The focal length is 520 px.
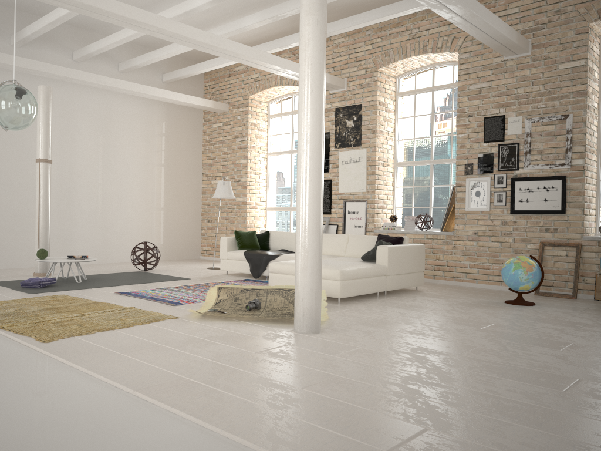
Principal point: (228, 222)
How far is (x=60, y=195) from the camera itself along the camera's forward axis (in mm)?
10328

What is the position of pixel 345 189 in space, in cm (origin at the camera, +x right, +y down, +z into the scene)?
(221, -63, 984)

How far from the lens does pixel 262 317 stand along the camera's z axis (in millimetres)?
5179

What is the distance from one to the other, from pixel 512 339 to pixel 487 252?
12.7 feet

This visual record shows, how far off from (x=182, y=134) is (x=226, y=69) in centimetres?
182

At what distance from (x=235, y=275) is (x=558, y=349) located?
18.3ft

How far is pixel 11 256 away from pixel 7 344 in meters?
6.01

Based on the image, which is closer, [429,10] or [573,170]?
[573,170]

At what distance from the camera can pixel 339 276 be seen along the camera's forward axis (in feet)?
20.3

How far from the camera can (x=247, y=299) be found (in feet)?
19.7

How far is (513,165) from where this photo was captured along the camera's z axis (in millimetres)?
7759

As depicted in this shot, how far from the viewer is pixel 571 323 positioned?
532 centimetres

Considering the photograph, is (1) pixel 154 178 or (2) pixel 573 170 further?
(1) pixel 154 178

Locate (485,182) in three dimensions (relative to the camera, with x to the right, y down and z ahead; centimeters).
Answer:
(395, -62, 804)

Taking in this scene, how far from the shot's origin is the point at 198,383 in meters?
3.18

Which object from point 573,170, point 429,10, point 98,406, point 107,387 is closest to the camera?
point 98,406

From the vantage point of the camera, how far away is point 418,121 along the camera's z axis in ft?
31.4

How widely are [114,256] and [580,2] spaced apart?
29.9 ft

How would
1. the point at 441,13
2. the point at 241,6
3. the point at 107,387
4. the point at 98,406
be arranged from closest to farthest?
the point at 98,406
the point at 107,387
the point at 441,13
the point at 241,6

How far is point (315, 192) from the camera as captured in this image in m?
4.57

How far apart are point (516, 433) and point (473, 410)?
1.01ft

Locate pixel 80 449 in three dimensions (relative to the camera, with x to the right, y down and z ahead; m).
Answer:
(-0.65, 0.99, 2.30)

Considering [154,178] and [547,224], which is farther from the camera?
[154,178]
